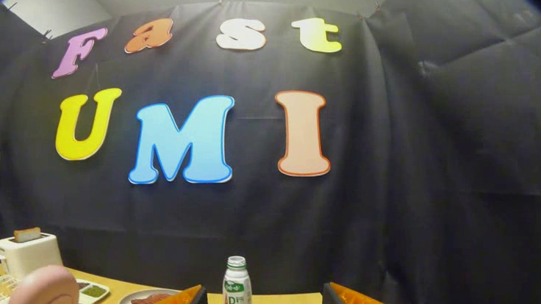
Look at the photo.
**Question:** camera to the spot at (79, 144) distance pls
**Answer:** About 27.0 in.

**Question:** If I'm looking through this camera, how far away is the spot at (420, 130)?
**Answer:** About 24.8 in.

**Question:** I need to know which of the spot at (239, 260) and the spot at (284, 132) is farther from the camera.
**Answer:** The spot at (284, 132).

**Question:** Does the spot at (406, 185) sit beyond the 20 in mark from the camera?
**Answer:** Yes.

**Question:** Guess how far the spot at (209, 298) is from the lens.
**Answer:** About 21.1 in.

**Question:** Camera-to-spot at (354, 150) range?
**Answer:** About 29.2 in.

**Question:** Tell me the distance between the spot at (209, 298) and the spot at (239, 260).
**Answer:** About 10.6 in.

**Question:** Tell me the distance between the spot at (354, 150) and the spot at (284, 132).
**Answer:** About 9.1 in.

